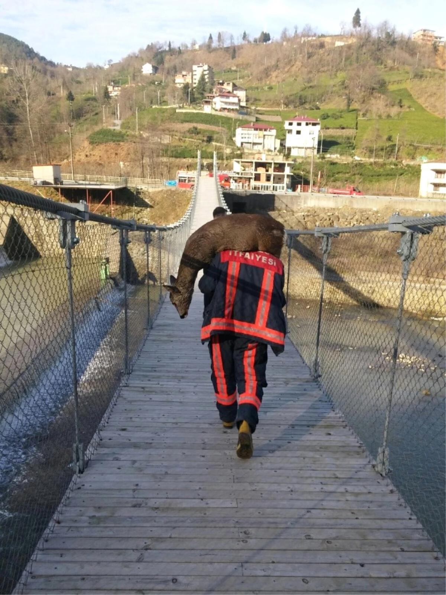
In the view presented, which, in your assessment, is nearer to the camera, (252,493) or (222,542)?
(222,542)

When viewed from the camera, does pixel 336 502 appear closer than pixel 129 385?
Yes

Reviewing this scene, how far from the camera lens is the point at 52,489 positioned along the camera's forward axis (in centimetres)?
579

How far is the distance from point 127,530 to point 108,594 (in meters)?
0.33

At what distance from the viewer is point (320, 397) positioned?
3494 mm

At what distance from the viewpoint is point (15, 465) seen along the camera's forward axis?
21.2 ft

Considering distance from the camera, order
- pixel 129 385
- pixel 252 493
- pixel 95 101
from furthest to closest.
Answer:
pixel 95 101, pixel 129 385, pixel 252 493

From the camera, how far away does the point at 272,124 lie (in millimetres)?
63219

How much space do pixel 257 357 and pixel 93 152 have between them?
4938 centimetres

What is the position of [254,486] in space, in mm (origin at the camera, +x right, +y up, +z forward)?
(170, -1023, 2297)

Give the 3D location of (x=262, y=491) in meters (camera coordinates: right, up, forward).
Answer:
(0.21, -1.03, 2.25)

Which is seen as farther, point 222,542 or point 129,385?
point 129,385

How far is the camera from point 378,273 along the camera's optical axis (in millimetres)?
16547

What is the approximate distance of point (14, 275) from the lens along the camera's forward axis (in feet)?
12.0

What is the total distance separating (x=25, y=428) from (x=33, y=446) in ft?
2.20

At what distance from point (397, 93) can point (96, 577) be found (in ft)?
265

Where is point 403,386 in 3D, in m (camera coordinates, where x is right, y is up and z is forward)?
(4.16, -2.07, 9.81)

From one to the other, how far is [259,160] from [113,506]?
42140 mm

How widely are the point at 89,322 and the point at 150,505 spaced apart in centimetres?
787

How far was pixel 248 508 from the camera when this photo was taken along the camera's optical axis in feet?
6.96

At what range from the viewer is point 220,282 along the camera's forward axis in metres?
2.49

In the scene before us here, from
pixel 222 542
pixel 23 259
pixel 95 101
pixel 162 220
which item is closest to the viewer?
pixel 222 542

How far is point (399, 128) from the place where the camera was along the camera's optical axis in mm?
53406
